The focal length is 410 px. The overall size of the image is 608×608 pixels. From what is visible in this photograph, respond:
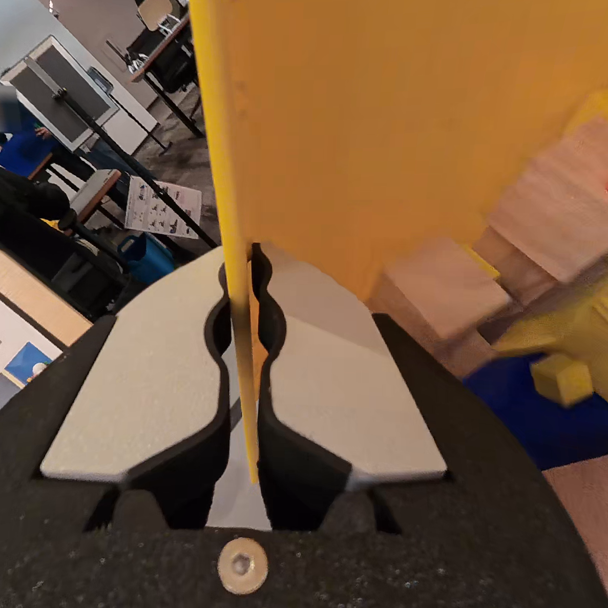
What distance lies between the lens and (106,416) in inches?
2.70

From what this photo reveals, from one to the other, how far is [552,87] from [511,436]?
166 mm

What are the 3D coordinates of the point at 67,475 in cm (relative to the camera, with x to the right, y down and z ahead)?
(-3.6, 2.6, 6.0)

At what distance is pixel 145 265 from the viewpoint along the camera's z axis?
2.22 m

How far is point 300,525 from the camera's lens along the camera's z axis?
32.2 cm

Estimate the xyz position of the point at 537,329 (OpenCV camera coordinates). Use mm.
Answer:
(133, 13, 266)

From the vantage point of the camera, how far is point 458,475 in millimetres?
68

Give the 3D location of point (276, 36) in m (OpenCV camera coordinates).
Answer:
(-0.011, -0.093, 0.138)

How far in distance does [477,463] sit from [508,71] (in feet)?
0.54

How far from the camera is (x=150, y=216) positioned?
215.9 centimetres

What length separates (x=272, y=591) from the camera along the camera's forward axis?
0.161ft

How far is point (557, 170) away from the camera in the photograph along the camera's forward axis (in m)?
0.18

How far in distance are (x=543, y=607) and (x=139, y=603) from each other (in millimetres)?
47

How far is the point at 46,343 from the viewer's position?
0.32 m

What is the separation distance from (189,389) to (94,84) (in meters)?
1.67

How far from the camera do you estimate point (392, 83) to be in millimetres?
163

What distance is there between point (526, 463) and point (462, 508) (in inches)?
0.57
